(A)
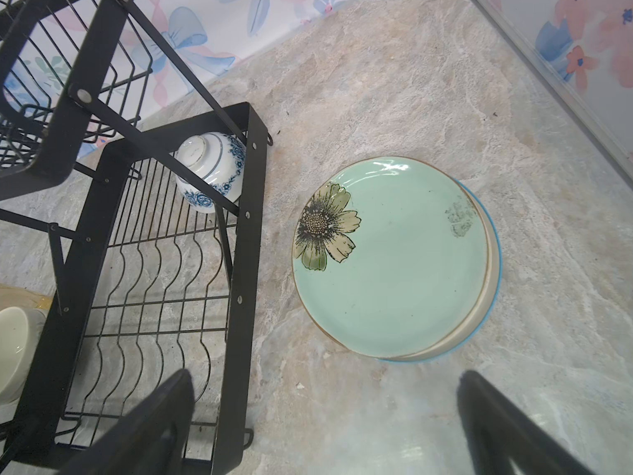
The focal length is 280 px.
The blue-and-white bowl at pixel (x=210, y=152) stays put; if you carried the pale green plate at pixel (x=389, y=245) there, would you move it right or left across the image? left
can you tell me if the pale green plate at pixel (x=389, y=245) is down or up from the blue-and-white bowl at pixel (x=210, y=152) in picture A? down
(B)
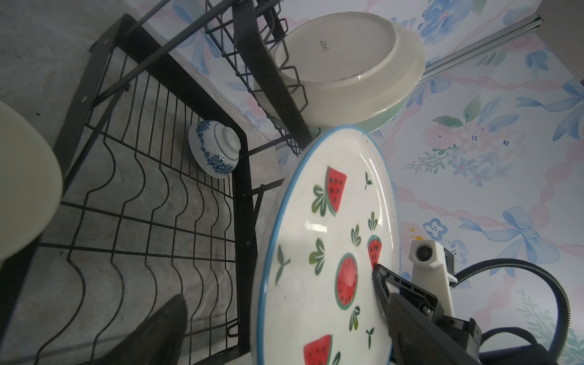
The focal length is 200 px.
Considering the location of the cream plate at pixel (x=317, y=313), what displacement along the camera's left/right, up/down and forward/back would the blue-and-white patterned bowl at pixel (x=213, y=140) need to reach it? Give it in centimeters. right: 15.3 cm; down: 15.6 cm; back: 24.2 cm
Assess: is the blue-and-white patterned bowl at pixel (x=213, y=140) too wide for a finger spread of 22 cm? no
